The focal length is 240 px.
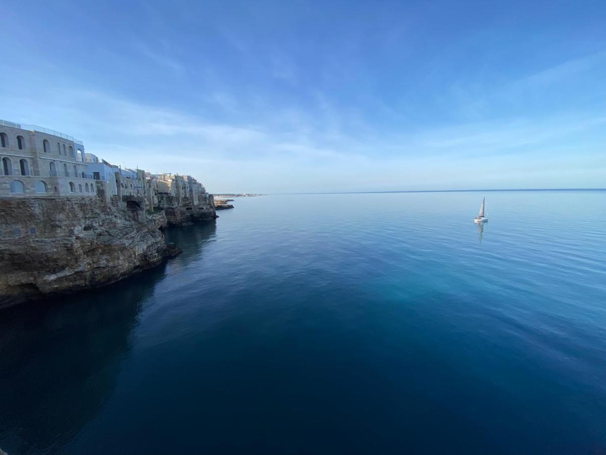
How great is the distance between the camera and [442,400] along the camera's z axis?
17.8 meters

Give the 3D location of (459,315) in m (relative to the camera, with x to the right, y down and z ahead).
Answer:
(18.76, 10.58, 28.38)

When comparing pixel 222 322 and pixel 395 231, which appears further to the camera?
pixel 395 231

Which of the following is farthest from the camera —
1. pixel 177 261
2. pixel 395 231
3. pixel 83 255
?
pixel 395 231

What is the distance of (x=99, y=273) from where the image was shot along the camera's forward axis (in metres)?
39.1

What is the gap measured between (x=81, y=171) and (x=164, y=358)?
144 feet

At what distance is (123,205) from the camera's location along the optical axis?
59.9 metres

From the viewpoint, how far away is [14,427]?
16.2m

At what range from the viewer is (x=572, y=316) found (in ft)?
88.6

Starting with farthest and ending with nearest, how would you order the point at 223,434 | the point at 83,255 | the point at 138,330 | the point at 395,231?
the point at 395,231, the point at 83,255, the point at 138,330, the point at 223,434

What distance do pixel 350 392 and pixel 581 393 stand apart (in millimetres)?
17467

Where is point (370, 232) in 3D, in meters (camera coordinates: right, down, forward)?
(21.69, 1.53, 75.50)

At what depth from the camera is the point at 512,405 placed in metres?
17.2

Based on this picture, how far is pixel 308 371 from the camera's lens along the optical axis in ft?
67.8

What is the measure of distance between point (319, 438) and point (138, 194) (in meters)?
87.6

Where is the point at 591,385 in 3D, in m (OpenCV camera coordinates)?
(22.72, 12.44, 18.64)

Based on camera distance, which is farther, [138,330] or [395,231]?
[395,231]

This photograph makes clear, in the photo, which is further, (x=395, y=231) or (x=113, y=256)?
(x=395, y=231)

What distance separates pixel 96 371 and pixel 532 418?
35032mm

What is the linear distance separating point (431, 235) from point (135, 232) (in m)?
73.4

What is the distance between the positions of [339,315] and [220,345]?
14.0 meters

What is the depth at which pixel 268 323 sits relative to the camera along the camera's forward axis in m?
28.0

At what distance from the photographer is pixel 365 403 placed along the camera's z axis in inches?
693
